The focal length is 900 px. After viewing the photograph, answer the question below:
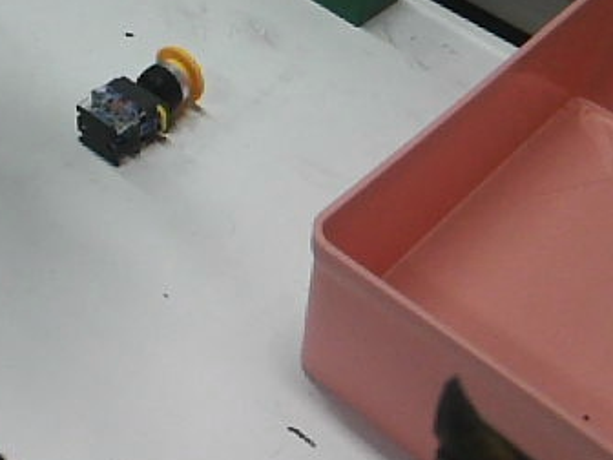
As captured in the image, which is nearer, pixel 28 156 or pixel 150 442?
pixel 150 442

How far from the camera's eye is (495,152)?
53.1cm

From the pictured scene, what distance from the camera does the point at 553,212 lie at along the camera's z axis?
21.28 inches

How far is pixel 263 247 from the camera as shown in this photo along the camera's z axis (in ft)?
1.64

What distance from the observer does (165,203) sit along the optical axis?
50.9cm

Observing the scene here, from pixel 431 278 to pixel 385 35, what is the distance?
209 millimetres

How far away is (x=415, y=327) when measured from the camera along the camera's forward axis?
363 millimetres

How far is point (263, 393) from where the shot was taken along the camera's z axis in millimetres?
440

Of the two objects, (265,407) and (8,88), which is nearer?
(265,407)

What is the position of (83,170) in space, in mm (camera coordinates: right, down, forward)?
(-130, -35, 514)

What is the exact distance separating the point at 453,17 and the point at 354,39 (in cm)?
7.5

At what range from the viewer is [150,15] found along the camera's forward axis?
0.61 metres

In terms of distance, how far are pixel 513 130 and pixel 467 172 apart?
0.151 ft

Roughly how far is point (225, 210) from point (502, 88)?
0.16 meters

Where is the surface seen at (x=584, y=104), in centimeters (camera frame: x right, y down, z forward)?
(17.6, -8.0, 60.4)

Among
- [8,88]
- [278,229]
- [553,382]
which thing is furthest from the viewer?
[8,88]

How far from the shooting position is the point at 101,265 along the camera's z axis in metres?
0.47

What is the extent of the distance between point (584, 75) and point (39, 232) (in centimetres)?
35.0

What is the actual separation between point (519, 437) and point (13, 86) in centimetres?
36.5

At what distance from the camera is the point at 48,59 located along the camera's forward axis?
1.868 feet

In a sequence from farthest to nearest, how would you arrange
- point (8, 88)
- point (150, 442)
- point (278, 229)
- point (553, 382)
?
point (8, 88), point (278, 229), point (553, 382), point (150, 442)

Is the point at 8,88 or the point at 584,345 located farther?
the point at 8,88

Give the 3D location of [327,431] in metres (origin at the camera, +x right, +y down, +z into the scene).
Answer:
(0.010, 0.096, 0.432)
